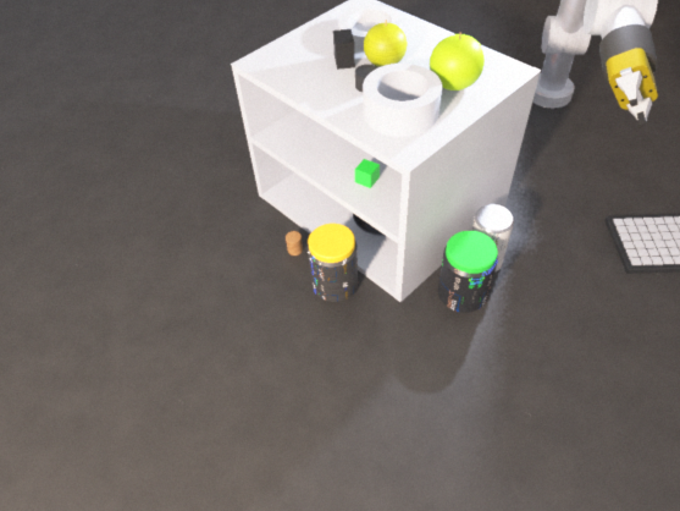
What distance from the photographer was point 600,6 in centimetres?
87.7

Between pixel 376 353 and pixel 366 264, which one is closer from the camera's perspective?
pixel 376 353

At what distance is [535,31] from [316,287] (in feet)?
3.435

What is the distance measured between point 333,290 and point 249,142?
33.5cm

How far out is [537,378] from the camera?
918 millimetres

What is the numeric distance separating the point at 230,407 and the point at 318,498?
0.654ft

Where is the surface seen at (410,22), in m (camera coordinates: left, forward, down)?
(-0.127, 1.023, -0.419)

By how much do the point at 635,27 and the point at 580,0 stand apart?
0.368 m

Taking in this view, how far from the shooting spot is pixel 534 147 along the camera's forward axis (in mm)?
1266

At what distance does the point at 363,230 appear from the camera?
1083mm

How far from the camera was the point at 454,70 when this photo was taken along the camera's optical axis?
0.836m

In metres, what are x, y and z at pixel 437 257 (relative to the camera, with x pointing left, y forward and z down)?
(-0.177, 1.033, 0.003)

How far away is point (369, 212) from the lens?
36.98 inches

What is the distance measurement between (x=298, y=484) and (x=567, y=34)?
1048mm

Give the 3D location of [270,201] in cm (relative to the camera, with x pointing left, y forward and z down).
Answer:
(14.5, 118.1, -11.3)

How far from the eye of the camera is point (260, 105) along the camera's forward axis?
3.436 ft

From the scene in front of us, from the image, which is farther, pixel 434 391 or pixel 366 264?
pixel 366 264

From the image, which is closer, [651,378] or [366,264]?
[651,378]

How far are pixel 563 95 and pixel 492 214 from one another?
1.717ft

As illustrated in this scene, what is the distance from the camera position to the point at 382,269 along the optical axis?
105.3 cm

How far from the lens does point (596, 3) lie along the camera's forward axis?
88.7 cm
